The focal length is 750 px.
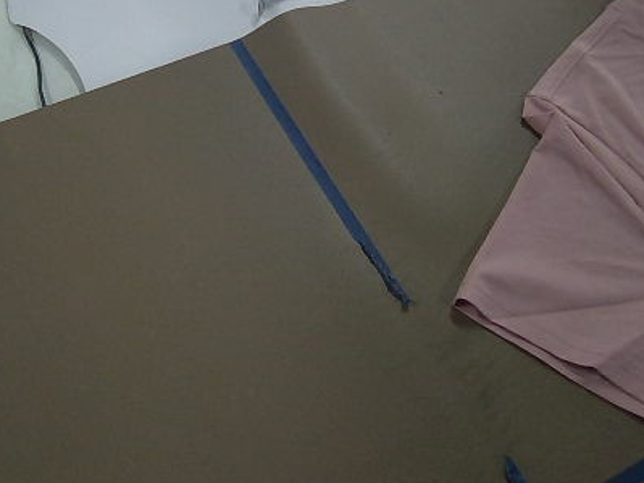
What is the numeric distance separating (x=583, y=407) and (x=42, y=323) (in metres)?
0.336

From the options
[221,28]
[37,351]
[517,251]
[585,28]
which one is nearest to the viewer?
[37,351]

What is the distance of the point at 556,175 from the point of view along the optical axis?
1.821 feet

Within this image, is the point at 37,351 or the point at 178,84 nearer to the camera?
the point at 37,351

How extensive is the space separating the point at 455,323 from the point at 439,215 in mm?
79

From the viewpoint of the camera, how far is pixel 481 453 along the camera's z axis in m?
0.458

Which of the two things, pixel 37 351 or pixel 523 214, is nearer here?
pixel 37 351

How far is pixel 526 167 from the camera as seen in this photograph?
55.6 centimetres

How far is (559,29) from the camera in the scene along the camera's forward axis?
625 millimetres

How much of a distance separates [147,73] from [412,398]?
0.305 meters

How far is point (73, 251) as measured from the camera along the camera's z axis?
0.486m

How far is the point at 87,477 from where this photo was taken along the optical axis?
424 millimetres

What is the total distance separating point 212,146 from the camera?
53.6 centimetres

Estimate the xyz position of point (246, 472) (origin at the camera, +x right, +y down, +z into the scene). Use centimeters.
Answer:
(-4.4, 13.2, 43.6)

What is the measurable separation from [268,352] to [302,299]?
0.042m

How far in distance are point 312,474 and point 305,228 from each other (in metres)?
0.160

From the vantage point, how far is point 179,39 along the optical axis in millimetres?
707

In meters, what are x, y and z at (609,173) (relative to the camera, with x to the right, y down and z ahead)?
(0.205, -0.049, 0.560)

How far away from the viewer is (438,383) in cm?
47.4

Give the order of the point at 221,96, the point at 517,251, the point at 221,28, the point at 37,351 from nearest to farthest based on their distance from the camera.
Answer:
the point at 37,351
the point at 517,251
the point at 221,96
the point at 221,28

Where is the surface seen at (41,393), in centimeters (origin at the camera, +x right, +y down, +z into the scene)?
(-16.8, 9.1, 44.2)

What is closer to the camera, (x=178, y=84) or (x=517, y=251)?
(x=517, y=251)

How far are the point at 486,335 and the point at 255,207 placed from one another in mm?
172
